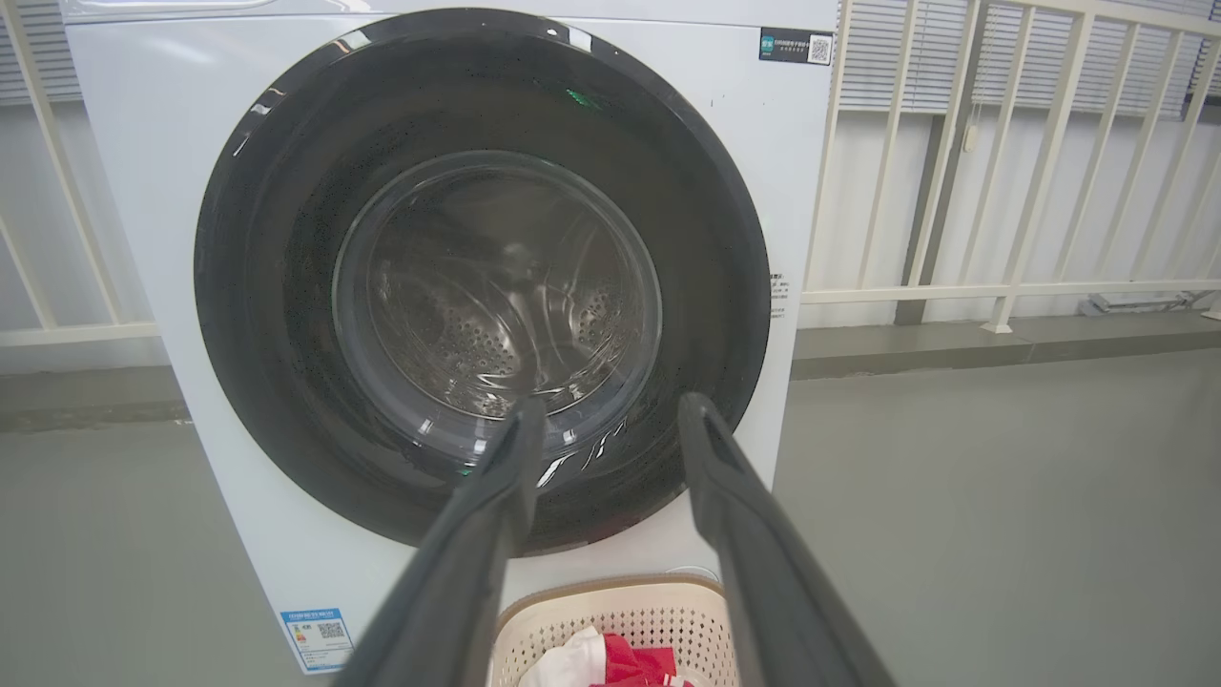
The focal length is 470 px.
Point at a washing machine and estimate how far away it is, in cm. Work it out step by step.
Location: (464, 203)
Opposite edges: (162, 335), (794, 335)
Span in the image = 794 - 162 = 632 px
Physical span ~ 58.6 cm
Distance = focal length * physical span / span in the image = 470 * 58.6 / 632 = 43.6 cm
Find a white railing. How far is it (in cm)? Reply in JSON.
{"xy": [1087, 268], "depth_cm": 151.6}
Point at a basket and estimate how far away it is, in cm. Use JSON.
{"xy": [659, 609], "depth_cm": 55.5}
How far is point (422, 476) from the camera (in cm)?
45.6
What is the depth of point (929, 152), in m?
1.378
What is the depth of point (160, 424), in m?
1.157
